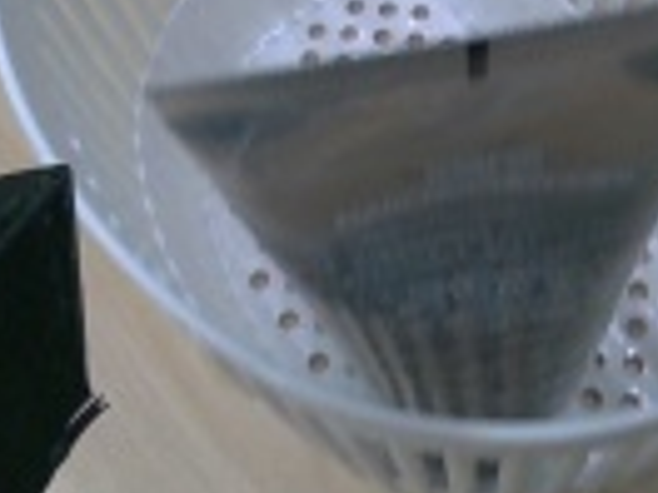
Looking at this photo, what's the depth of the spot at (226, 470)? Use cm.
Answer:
23.8
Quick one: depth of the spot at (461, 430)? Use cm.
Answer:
13.6
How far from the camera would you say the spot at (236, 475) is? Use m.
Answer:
0.237
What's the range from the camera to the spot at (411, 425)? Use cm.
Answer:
13.7
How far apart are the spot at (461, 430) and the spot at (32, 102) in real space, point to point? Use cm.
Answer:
7.8
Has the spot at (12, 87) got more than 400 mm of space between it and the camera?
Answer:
no
